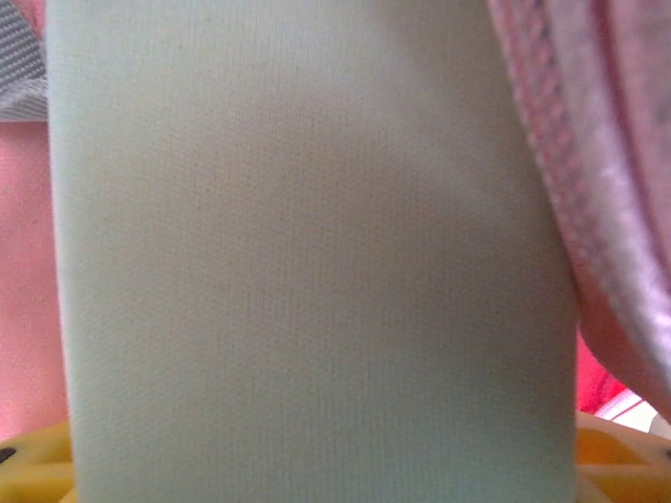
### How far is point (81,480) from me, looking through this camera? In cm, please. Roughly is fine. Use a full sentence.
The distance from the camera to point (81,480) comes out to 6 centimeters.

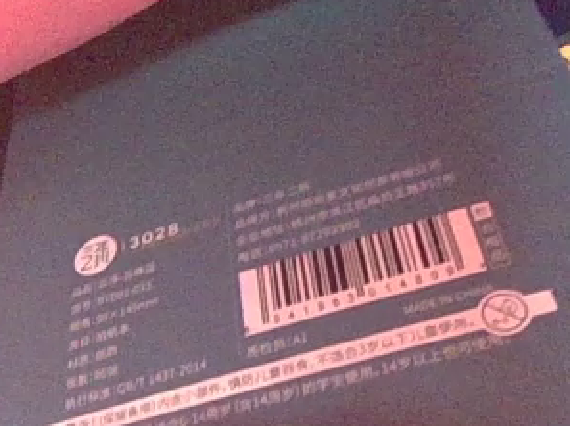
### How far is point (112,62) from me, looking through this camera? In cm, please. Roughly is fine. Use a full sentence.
The distance from the camera to point (112,62) comes out to 15 centimeters.

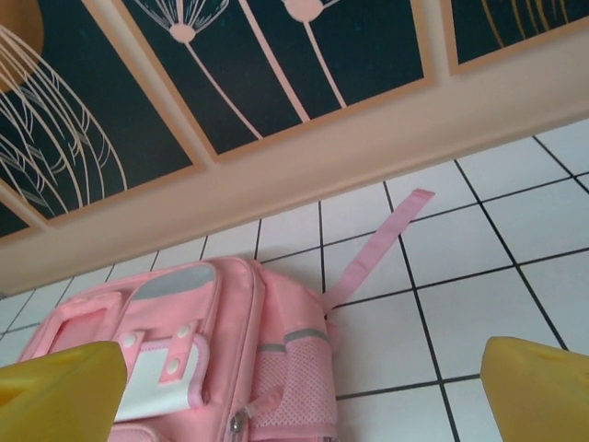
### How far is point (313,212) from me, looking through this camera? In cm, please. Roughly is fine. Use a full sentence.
The distance from the camera to point (313,212) comes out to 54 centimeters.

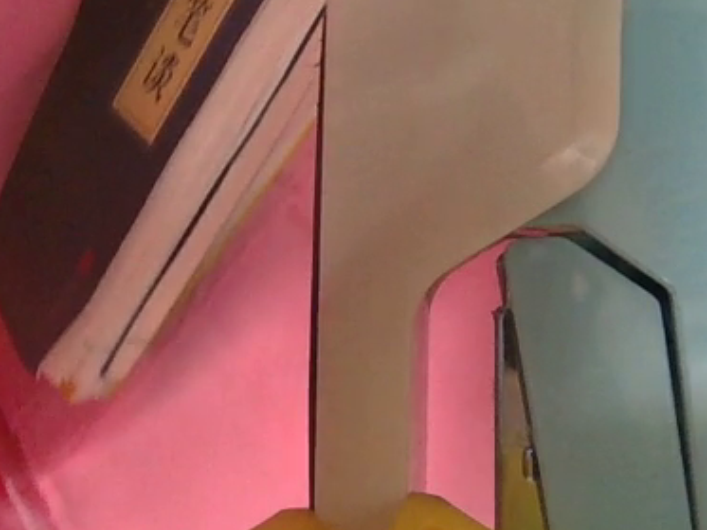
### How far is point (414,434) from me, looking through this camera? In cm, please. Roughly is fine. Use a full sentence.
The distance from the camera to point (414,434) comes out to 9 centimeters.

